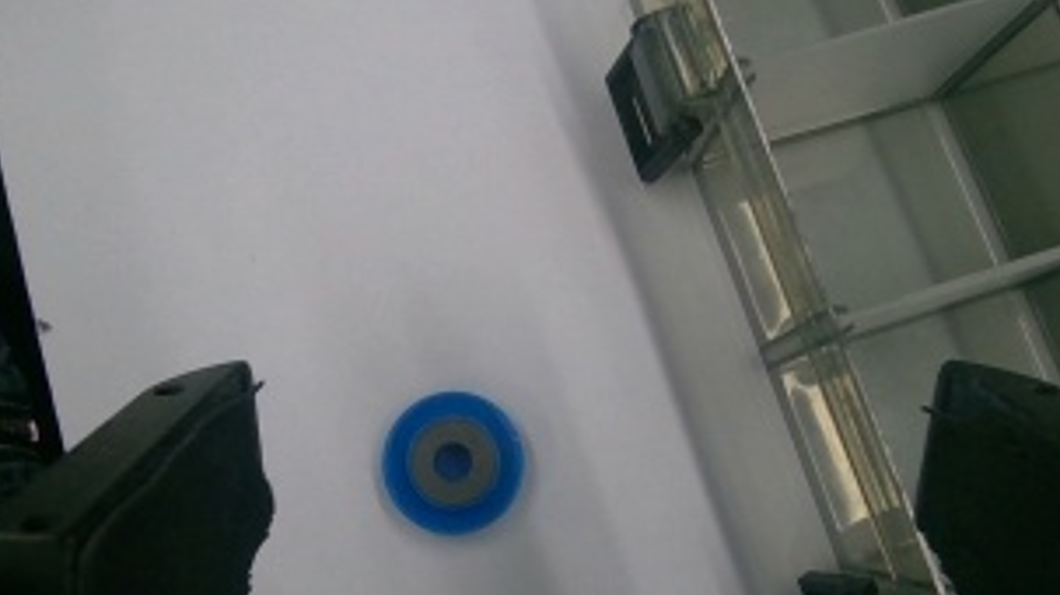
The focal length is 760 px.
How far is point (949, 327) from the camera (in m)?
0.172
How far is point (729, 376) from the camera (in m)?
0.169
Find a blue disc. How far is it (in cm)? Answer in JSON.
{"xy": [453, 456], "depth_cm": 16.0}
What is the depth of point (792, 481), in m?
0.166
